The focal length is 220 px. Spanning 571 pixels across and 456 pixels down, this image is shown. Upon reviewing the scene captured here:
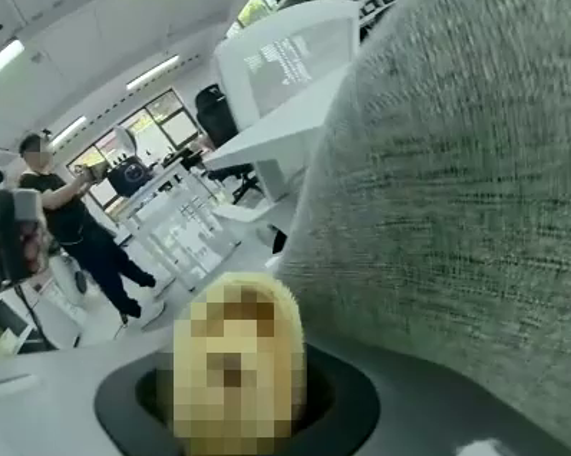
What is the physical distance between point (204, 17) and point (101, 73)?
223.4 cm

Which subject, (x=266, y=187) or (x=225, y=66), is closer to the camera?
(x=225, y=66)

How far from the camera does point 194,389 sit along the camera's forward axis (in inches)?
2.89

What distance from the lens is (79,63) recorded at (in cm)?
166.4

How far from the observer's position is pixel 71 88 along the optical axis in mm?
1927

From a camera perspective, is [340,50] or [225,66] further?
[340,50]

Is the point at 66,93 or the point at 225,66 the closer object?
the point at 225,66

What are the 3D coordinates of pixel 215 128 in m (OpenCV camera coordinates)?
(-0.535, -0.797, 1.547)

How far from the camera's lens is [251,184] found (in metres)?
2.22

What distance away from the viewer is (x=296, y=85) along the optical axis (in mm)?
391

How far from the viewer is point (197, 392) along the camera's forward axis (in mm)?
73

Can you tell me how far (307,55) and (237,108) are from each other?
7.83 inches

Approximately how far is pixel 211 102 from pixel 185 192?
2.507ft

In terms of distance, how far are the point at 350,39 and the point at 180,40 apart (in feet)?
14.14

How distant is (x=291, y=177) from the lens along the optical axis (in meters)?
0.47

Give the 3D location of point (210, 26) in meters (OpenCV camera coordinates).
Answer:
(-1.300, -3.949, 3.039)

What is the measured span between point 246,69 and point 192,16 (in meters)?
4.44

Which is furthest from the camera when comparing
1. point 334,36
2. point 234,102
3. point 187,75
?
point 187,75

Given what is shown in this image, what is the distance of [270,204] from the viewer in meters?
0.49

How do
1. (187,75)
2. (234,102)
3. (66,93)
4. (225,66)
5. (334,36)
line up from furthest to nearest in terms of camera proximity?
(187,75) → (66,93) → (334,36) → (234,102) → (225,66)

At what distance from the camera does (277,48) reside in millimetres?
302

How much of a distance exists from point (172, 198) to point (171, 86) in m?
5.06

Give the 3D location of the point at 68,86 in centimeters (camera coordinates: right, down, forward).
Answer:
(-320.4, -215.5, 184.7)
